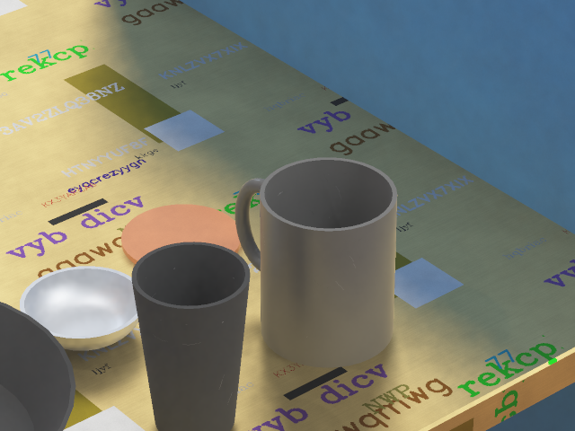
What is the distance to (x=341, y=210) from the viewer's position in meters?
1.563

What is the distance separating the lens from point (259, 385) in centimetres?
151.2

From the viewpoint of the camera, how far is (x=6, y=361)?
1505 mm

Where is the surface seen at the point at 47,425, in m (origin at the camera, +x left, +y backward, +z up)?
(0.149, -1.449, -0.130)

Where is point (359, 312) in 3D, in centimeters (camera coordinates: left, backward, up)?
(-4.7, -151.0, -6.2)

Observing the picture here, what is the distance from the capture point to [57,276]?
62.14 inches

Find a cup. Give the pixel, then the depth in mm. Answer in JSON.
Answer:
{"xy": [192, 336], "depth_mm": 1405}

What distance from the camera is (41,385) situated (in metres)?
1.476

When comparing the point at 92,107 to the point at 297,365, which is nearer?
the point at 297,365

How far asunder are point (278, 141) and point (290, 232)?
0.297 metres

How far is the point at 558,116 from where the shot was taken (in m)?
1.630

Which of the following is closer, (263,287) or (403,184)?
(263,287)

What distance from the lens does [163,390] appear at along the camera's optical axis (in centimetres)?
144.0

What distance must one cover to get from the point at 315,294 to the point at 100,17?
518 millimetres

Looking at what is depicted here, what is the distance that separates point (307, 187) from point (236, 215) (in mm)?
55

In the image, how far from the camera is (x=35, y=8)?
1.949 meters

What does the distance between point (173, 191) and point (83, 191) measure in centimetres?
6.6

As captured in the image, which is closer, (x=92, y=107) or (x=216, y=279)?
(x=216, y=279)
